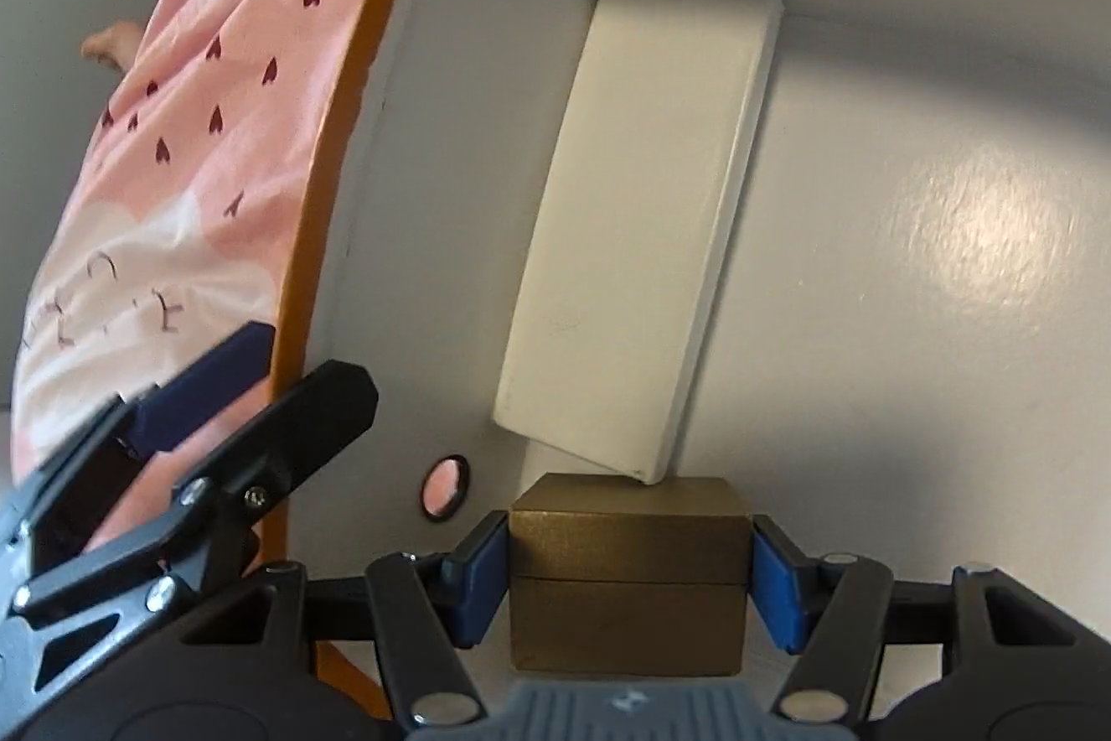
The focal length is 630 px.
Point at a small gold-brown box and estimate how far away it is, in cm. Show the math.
Location: (630, 576)
Edge pixels: (510, 573), (747, 578)
Span in the image = sqrt((747 - 510)^2 + (578 - 573)^2) = 237 px
True span: about 4.7 cm
Depth = focal length * true span / span in the image = 630 * 4.7 / 237 = 12.5 cm
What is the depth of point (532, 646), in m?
0.119
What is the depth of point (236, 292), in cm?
24.6
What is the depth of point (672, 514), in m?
0.123
